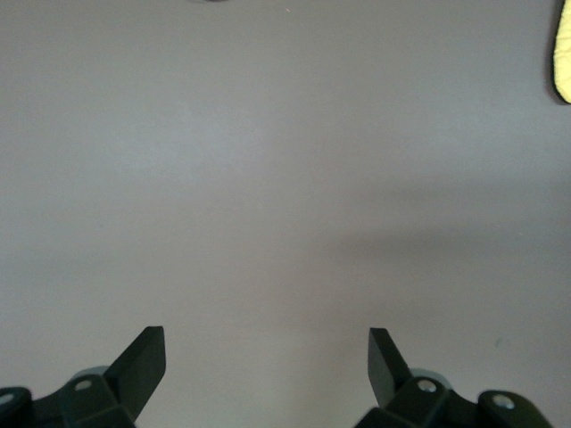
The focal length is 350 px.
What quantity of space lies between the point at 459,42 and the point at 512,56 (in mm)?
87

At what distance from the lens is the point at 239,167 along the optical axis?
59.2 cm

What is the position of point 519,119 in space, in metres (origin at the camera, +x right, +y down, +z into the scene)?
(0.381, -0.161, 0.563)

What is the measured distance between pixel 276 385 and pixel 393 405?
61.6 cm

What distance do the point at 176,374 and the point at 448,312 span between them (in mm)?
520

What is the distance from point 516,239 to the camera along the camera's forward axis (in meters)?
0.594

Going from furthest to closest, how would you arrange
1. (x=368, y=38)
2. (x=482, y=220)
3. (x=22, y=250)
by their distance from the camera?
(x=22, y=250) → (x=482, y=220) → (x=368, y=38)

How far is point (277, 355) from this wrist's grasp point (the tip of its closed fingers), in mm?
518

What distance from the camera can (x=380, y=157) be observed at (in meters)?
0.580

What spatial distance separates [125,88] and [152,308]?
0.391 metres

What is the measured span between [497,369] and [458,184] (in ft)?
1.167

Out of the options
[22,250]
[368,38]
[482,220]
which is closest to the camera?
[368,38]

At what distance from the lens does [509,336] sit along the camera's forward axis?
2.042 ft

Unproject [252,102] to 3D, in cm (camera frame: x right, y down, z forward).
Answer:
(-5.9, -19.1, 57.5)

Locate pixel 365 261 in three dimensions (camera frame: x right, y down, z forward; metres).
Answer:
(0.136, 0.077, 0.609)

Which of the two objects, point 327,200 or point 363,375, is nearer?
point 327,200

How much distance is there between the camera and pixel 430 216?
59.3cm

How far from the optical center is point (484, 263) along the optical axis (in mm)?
603

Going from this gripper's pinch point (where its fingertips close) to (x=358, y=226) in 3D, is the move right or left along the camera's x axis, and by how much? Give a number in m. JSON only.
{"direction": "right", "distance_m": 0.131}

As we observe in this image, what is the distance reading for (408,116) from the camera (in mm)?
569

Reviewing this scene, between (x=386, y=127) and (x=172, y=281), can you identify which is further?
(x=172, y=281)

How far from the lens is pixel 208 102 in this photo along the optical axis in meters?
0.577

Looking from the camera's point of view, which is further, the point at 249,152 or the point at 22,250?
the point at 22,250

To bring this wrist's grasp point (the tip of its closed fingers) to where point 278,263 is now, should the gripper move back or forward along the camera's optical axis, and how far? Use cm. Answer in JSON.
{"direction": "forward", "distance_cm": 45.1}

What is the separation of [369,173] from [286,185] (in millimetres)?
142

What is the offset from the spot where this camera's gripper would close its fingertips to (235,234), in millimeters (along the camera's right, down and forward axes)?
(-82, -32, 446)

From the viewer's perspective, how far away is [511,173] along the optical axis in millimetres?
577
